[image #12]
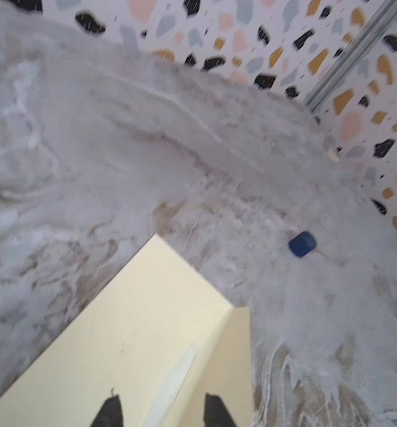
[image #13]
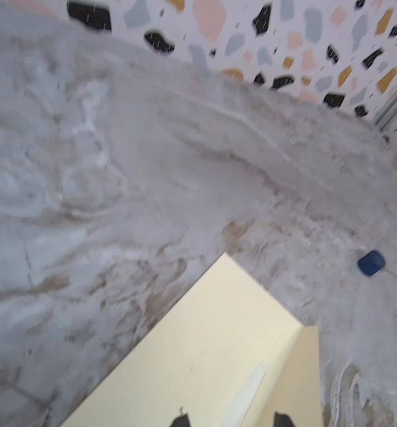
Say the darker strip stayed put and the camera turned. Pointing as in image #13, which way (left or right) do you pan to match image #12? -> right
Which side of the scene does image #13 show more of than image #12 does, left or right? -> left
